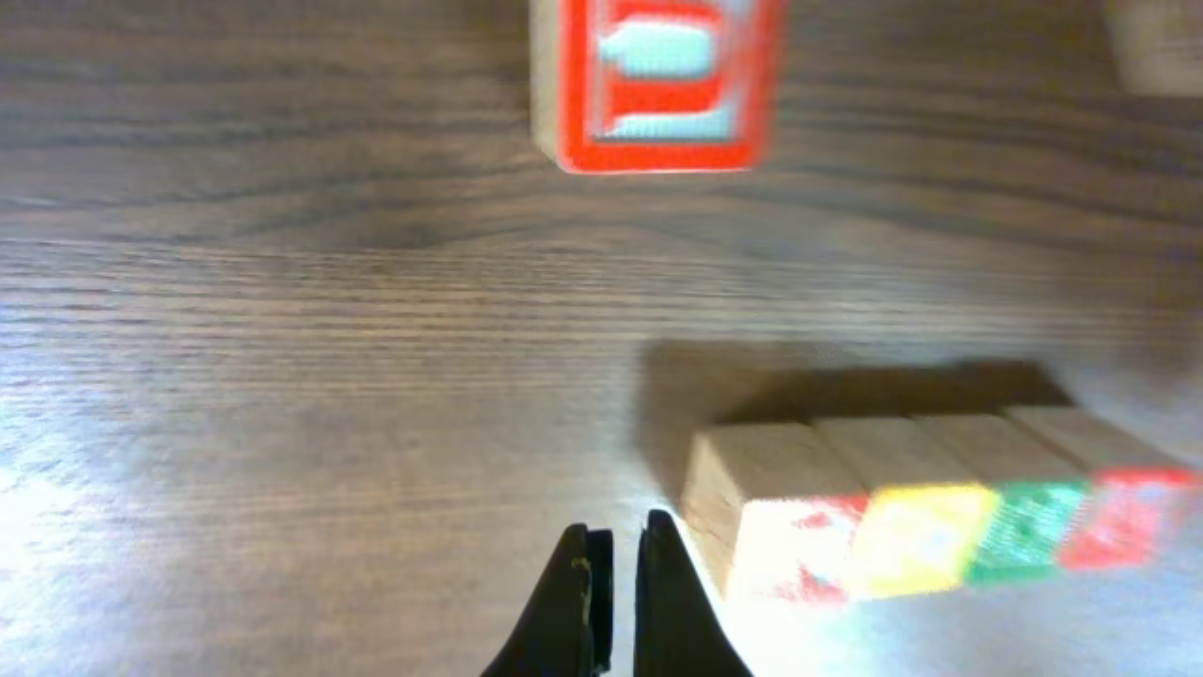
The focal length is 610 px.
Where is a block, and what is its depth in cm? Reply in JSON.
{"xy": [775, 499], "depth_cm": 12.6}
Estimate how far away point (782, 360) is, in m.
0.146
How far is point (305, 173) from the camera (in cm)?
10.7
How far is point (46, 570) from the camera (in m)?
0.128
